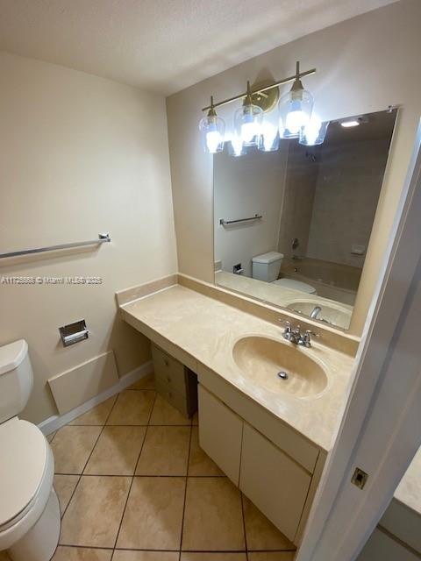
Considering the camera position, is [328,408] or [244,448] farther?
[244,448]

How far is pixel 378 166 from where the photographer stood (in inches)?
36.9

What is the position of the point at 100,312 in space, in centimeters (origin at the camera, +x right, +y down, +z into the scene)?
(-76, 22, 163)

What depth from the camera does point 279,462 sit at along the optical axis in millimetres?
932

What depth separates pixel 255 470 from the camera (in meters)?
1.05

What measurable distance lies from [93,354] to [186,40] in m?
1.83

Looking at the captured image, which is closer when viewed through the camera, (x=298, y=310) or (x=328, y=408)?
(x=328, y=408)

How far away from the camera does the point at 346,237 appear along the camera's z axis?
110cm

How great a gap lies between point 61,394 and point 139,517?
861mm

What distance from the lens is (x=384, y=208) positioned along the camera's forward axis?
94cm

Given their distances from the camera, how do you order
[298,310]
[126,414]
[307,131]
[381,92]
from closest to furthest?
1. [381,92]
2. [307,131]
3. [298,310]
4. [126,414]

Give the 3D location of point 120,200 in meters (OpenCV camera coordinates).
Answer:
(-0.58, -0.52, 1.52)

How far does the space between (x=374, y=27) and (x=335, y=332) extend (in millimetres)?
1183

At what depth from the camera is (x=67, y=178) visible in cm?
129

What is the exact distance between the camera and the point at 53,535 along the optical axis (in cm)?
108

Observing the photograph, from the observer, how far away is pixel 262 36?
97 cm

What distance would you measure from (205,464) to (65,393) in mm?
1025

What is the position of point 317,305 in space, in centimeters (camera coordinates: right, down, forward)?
(58, 13, 127)

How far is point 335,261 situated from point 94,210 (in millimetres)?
1387

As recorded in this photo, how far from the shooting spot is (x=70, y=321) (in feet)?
4.97

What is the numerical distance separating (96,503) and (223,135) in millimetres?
2110

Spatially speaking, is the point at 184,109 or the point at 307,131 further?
the point at 184,109

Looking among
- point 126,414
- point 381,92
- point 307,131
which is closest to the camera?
point 381,92
